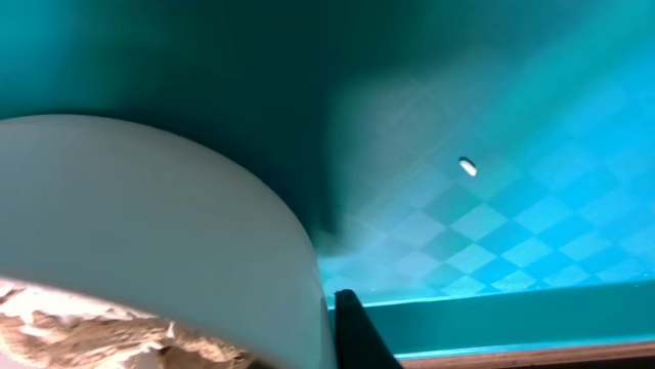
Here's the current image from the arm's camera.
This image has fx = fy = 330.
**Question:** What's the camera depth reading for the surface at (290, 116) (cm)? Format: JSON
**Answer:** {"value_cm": 7.5}

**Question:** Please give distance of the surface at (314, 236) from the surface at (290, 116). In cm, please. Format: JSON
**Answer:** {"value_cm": 4.1}

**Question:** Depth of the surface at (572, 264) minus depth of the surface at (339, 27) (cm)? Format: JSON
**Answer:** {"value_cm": 5.0}

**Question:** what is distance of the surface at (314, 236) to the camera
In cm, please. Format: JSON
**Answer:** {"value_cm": 10.2}

